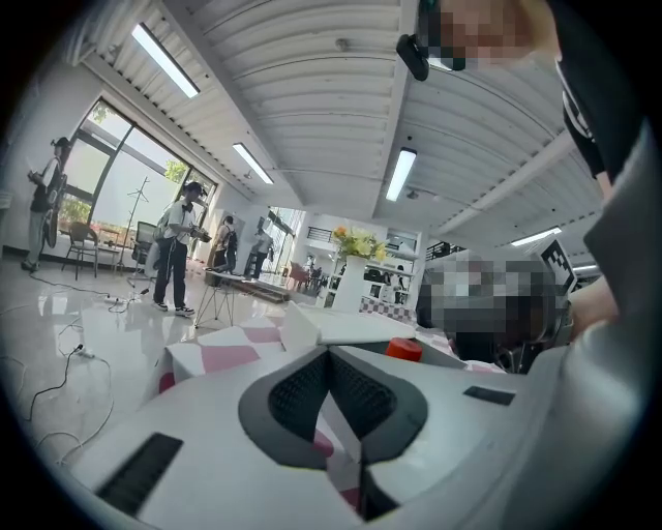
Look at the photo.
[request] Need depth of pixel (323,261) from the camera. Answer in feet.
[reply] Approximately 16.3 ft.
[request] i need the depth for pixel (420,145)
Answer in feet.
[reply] Approximately 5.5 ft.
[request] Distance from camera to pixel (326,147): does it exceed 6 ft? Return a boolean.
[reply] True
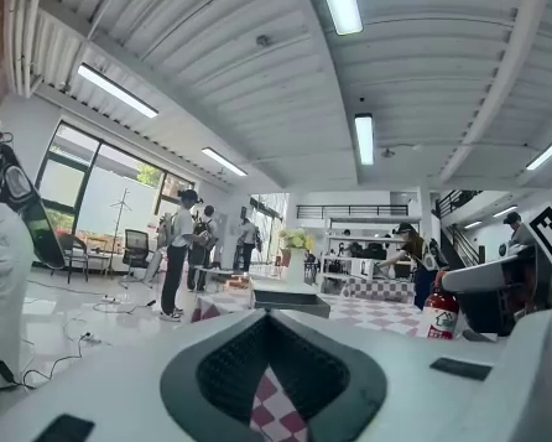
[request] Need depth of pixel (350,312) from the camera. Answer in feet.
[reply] Approximately 2.2 ft.
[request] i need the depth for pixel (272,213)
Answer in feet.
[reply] Approximately 18.5 ft.
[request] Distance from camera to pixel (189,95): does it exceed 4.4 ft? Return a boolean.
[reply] True
